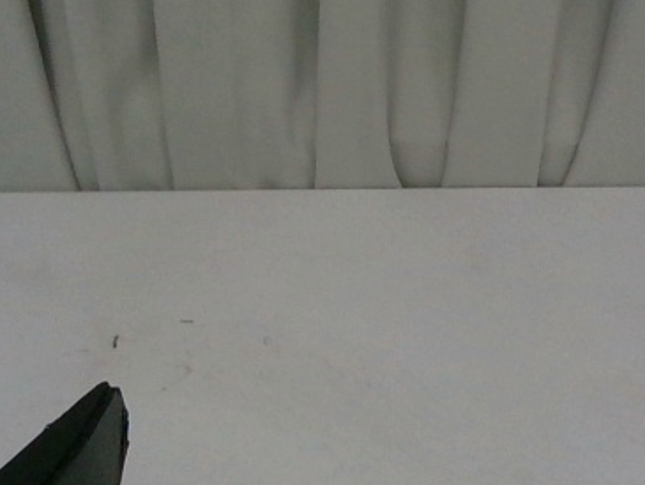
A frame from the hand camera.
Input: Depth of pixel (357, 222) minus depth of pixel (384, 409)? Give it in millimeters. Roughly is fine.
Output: Around 202 mm deeper.
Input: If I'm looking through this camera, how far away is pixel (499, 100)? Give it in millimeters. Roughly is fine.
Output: Maybe 596 mm.
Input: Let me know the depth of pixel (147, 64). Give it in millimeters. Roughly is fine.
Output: Depth: 591 mm.
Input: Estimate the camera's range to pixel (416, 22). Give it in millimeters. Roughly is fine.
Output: Estimated at 572 mm.
